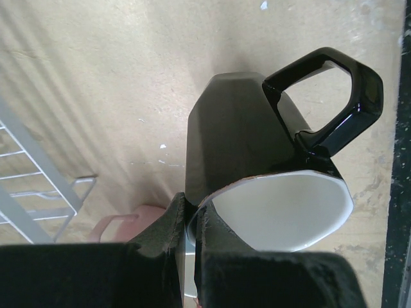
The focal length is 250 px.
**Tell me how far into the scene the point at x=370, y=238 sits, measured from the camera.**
Maybe 0.341 m.

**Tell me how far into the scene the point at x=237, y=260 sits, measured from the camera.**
Maybe 0.032 m.

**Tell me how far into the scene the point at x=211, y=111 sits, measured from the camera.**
Maybe 0.147 m.

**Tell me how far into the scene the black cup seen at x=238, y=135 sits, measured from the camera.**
Maybe 0.124 m.

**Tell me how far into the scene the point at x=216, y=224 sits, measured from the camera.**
Maybe 0.093 m.

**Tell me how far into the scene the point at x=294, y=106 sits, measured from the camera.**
Maybe 0.144 m.

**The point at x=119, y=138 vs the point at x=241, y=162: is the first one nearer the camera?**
nope

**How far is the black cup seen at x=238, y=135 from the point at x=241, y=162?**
roughly 0.019 m

